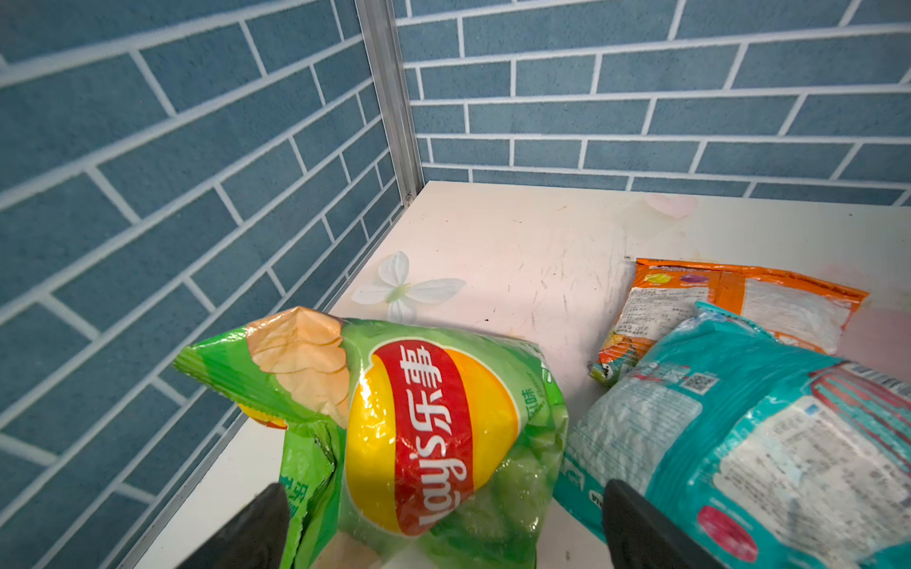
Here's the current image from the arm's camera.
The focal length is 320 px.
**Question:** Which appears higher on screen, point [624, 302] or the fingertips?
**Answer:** point [624, 302]

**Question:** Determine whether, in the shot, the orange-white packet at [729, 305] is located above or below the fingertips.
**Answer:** above

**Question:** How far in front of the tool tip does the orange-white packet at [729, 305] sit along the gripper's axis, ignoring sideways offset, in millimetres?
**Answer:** 129

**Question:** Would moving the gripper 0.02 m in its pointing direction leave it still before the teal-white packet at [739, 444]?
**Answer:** yes

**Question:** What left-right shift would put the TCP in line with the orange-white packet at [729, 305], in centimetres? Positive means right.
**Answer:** +19.5

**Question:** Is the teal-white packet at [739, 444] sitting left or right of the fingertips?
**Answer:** right

